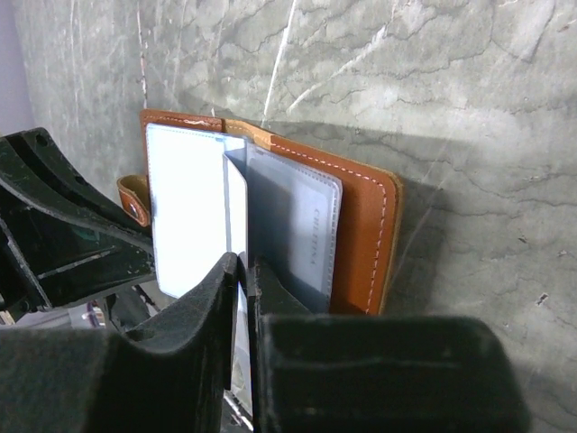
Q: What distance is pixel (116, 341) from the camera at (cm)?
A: ~3.6 centimeters
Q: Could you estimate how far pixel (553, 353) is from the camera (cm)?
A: ~9.3 centimeters
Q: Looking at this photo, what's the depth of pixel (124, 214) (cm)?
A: ~22.5 centimeters
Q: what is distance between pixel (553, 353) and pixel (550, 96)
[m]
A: ~0.057 meters
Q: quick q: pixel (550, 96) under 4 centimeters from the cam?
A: No
